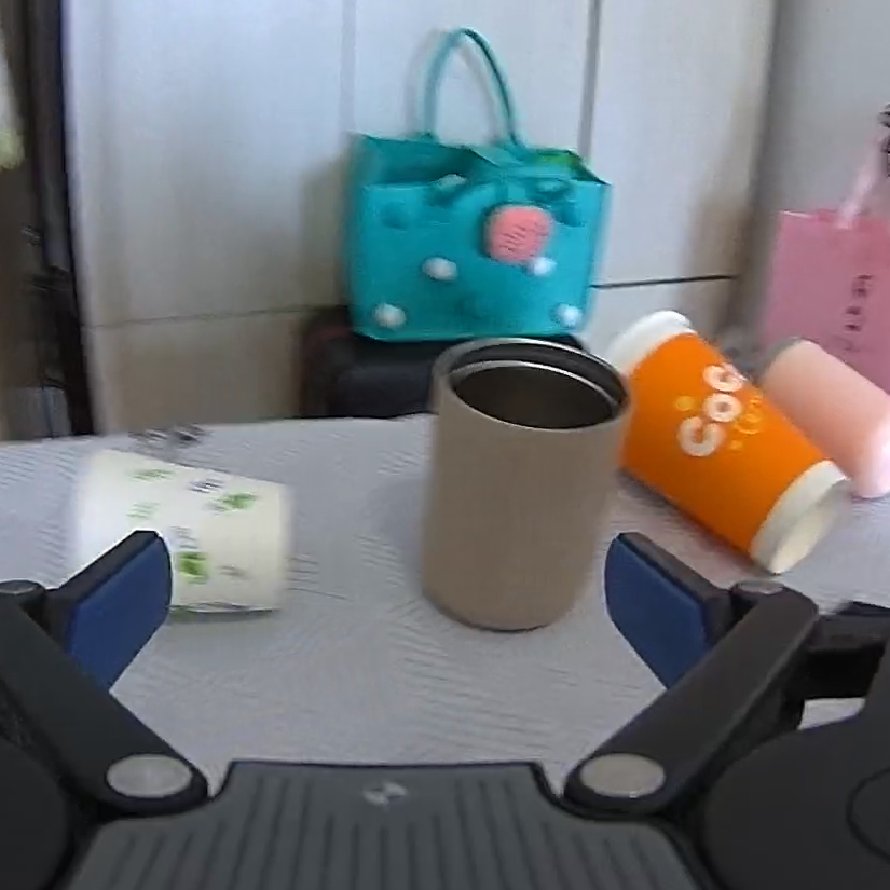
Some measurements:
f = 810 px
- Which is nearer to the camera, would you say: the orange cup seen at [708, 441] or the teal bag seen at [463, 242]? Tell me briefly.
- It's the orange cup.
- Camera distance of the beige metal-lined cup seen at [498, 509]? Tell me briefly.
- 28.8 cm or so.
- What does the beige metal-lined cup seen at [498, 509] measure across? Tell me briefly.
- 7.0 cm wide.
- Give me the depth of the white patterned cloth seen at [355, 675]. Tell me briefly.
- Looks like 29.3 cm.
- How far apart are the white patterned cloth seen at [355, 675] and the orange cup seen at [708, 441] in real space, point to point? Tell me briefly.
- About 19.9 cm apart.
